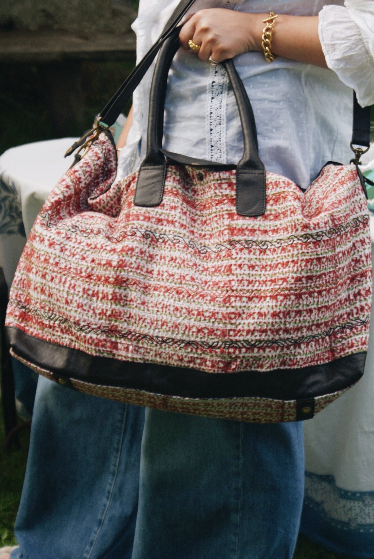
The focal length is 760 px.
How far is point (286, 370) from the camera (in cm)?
96.7
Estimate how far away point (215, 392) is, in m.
0.98
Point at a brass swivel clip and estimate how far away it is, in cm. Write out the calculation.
Position in the image: (87, 141)
Opposite edges: (66, 156), (101, 124)
Apparent span = sqrt((101 - 66)^2 + (156 - 124)^2) = 47 px
True span ≈ 7.0 cm
Distance = focal length * true span / apparent span = 760 * 7.0 / 47 = 113.2 cm
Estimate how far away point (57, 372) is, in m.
1.03
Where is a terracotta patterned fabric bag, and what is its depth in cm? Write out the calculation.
Position in the image: (196, 278)
Opposite edges: (20, 264), (369, 295)
Apparent span = sqrt((369 - 20)^2 + (295 - 264)^2) = 350 px
True span ≈ 45.4 cm
Distance = focal length * true span / apparent span = 760 * 45.4 / 350 = 98.6 cm
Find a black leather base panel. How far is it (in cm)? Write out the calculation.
Position in the image: (190, 378)
Opposite edges: (14, 350), (352, 383)
Apparent span = sqrt((352 - 14)^2 + (383 - 350)^2) = 340 px
True span ≈ 43.7 cm
Distance = focal length * true span / apparent span = 760 * 43.7 / 340 = 97.7 cm
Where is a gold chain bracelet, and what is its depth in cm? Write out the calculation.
Position in the image: (268, 37)
Opposite edges: (268, 61), (269, 11)
Apparent span = sqrt((269 - 268)^2 + (61 - 11)^2) = 50 px
True span ≈ 6.7 cm
Distance = focal length * true span / apparent span = 760 * 6.7 / 50 = 101.8 cm
